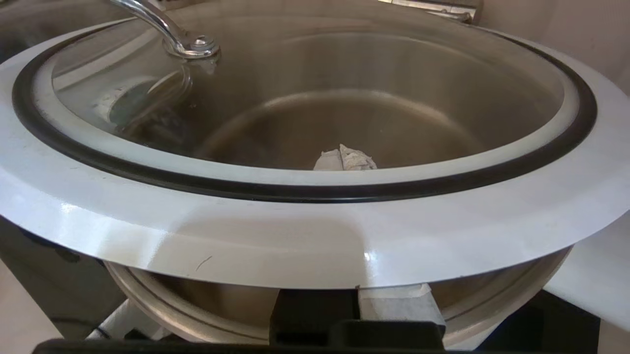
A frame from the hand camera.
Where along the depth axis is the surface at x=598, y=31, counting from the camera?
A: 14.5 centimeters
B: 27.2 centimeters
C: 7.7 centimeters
B
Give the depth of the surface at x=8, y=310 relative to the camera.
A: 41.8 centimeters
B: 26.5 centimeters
B
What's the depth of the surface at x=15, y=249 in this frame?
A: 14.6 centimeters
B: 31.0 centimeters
B
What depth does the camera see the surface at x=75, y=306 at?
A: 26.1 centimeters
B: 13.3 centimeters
A
